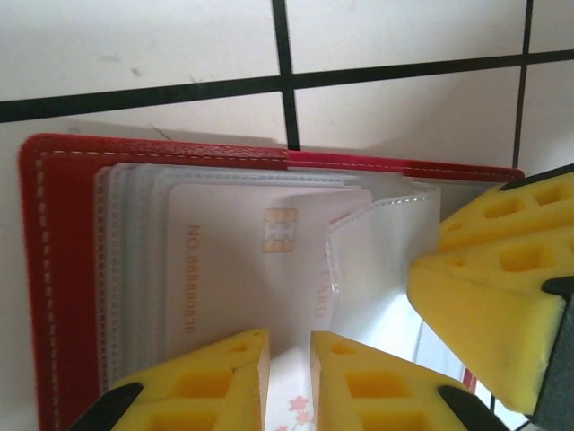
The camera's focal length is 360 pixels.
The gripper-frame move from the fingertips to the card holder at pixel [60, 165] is 4.8 centimeters to the left, 5.0 centimeters up and 0.1 centimeters forward.
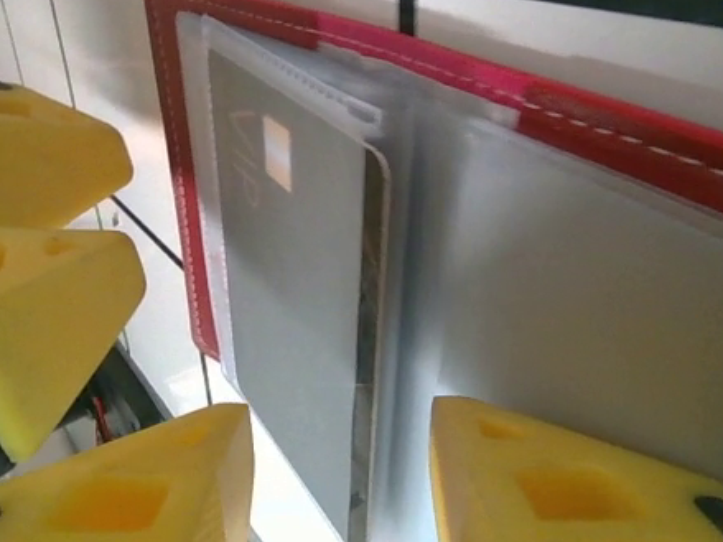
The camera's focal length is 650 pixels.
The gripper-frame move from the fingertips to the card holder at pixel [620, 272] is 3.0 centimeters to the right, 3.3 centimeters up and 0.8 centimeters back.
